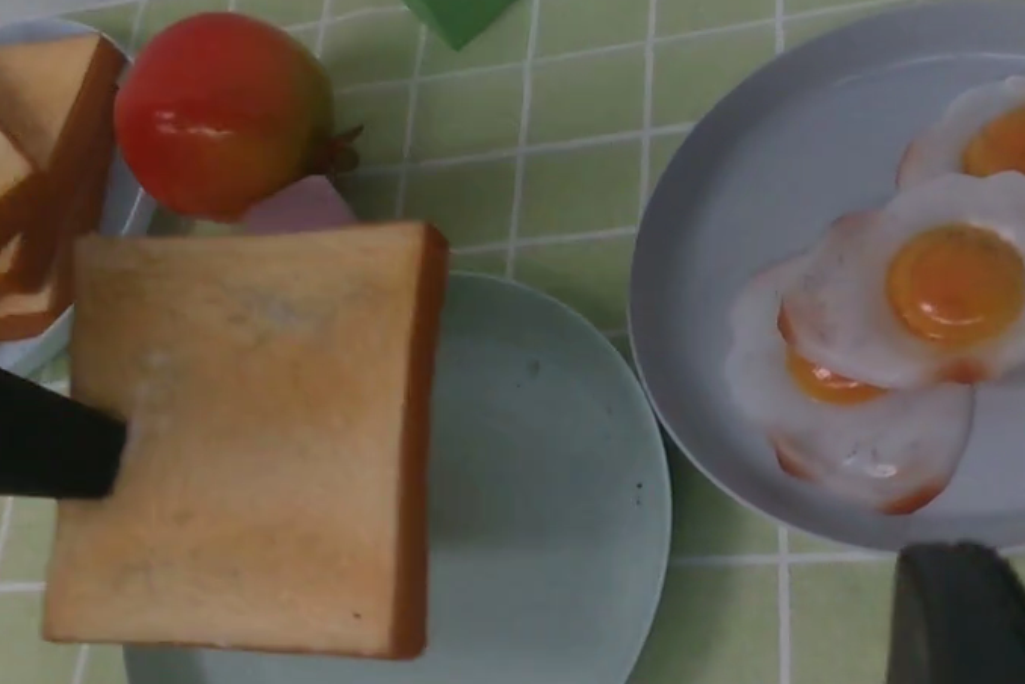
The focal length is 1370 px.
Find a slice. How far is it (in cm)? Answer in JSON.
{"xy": [250, 338], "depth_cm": 39.1}
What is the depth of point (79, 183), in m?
0.545
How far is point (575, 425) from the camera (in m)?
0.438
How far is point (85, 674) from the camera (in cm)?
46.6
